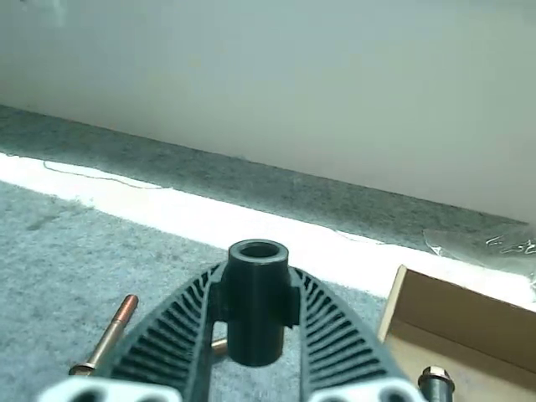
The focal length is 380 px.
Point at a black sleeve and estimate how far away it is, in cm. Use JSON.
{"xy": [255, 297], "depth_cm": 11.3}
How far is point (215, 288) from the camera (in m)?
0.114
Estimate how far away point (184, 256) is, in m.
0.326
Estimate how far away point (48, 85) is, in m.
0.548
